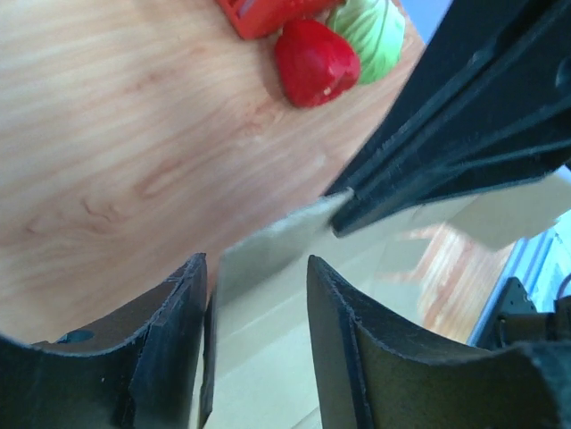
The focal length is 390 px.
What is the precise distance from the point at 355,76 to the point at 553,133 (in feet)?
1.016

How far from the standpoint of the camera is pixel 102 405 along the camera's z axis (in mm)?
53

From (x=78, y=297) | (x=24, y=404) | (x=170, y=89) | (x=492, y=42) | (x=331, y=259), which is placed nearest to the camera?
(x=24, y=404)

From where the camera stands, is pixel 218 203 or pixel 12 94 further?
pixel 218 203

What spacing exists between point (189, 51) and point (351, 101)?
216 millimetres

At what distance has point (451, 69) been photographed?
0.101 meters

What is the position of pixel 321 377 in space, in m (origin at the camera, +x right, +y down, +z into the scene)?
(0.011, 0.049, 0.116)

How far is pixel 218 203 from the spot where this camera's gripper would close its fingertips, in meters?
0.200

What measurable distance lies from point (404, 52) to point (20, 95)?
527mm

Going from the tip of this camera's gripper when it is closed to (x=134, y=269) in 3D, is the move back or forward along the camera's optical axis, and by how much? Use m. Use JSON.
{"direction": "forward", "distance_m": 0.135}

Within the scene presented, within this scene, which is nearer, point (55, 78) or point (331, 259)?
point (331, 259)

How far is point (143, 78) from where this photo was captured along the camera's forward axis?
330 millimetres

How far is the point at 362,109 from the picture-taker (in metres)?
0.501

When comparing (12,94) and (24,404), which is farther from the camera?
(12,94)

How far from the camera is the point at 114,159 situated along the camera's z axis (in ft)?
0.972

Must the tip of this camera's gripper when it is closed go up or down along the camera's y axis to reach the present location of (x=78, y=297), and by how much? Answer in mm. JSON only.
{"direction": "down", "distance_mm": 38}

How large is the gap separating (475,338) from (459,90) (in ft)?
1.611

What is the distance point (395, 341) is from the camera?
0.074 metres

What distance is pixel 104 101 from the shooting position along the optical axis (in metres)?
0.304

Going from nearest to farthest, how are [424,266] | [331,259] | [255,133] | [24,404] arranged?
1. [24,404]
2. [331,259]
3. [255,133]
4. [424,266]

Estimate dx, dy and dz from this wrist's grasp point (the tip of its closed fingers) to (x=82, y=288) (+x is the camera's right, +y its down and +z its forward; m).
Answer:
(-0.130, 0.033, 0.111)

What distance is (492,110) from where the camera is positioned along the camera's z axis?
9.7 cm

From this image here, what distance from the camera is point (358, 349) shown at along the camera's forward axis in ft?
0.253

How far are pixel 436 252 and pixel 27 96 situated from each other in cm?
47.3

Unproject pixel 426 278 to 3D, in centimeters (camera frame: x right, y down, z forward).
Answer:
(17.2, 7.8, 48.3)

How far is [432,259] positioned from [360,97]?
22.6 cm

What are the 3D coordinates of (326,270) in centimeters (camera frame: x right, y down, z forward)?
(1.3, 1.8, 12.7)
